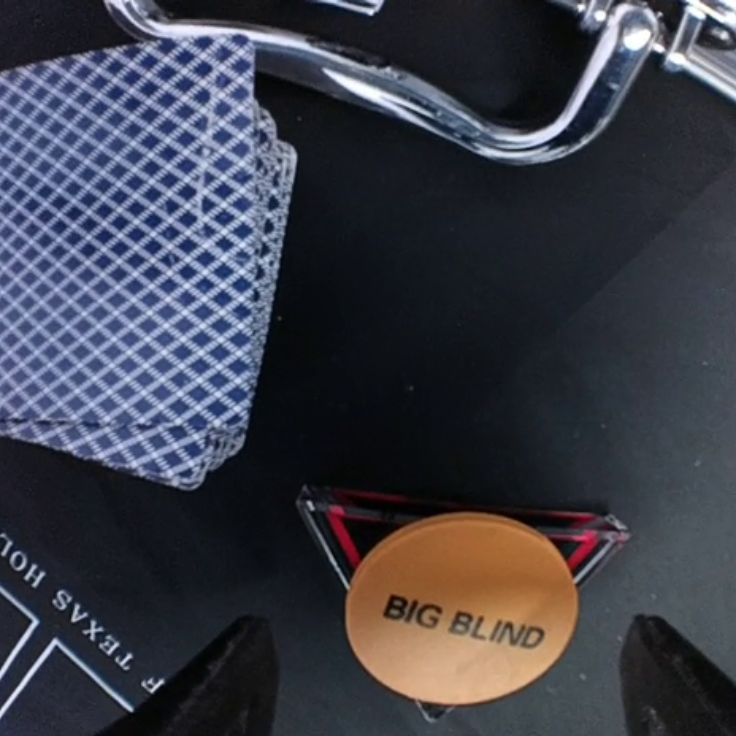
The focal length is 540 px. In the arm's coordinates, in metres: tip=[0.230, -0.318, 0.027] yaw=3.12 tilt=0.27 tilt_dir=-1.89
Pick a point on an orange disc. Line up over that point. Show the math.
Orange disc: at (463, 603)
Where the gripper would land: (446, 621)
Error right in the image ≈ 0.004 m
Error up in the image ≈ 0.004 m
Image right, in the arm's axes = (cos(yaw), sin(yaw)) = (cos(3.12), sin(3.12)) = (-1.000, 0.022)
Image up, in the arm's axes = (-sin(yaw), cos(yaw)) = (-0.022, -1.000)
Move = error right × image right + error up × image up = 0.004 × (-1.000, 0.022) + 0.004 × (-0.022, -1.000) = (-0.004, -0.004) m
Goal = tip + move = (0.230, -0.318) + (-0.004, -0.004) = (0.226, -0.322) m
Distance to move = √((-0.004)² + (-0.004)²) = 0.006 m
Lined up already (within 0.02 m)? 0.006 < 0.02, so yes
